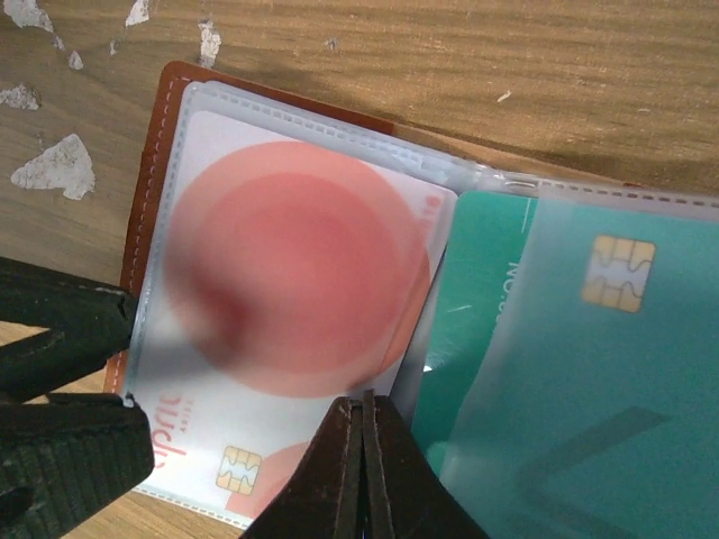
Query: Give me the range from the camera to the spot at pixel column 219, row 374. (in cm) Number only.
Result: 9.7
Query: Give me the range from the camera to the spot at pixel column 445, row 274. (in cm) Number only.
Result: 8.1
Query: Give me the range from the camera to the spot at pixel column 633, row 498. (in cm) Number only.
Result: 6.7
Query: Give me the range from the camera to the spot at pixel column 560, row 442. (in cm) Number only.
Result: 7.1
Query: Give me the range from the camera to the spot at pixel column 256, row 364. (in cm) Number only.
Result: 9.6
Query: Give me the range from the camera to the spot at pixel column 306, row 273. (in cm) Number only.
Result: 9.0
